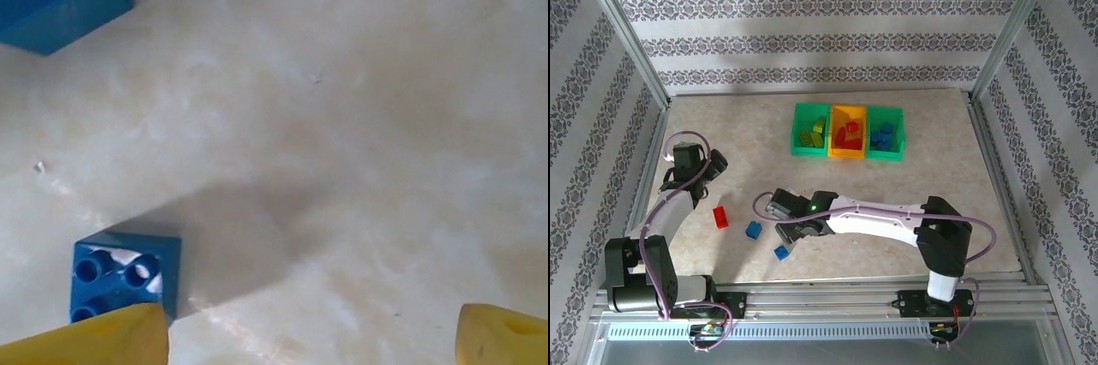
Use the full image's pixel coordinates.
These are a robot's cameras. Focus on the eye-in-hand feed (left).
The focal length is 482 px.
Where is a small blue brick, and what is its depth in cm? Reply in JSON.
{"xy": [124, 276], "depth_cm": 15.4}
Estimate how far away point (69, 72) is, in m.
0.18
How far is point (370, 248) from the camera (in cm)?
17.7
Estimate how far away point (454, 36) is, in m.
0.18
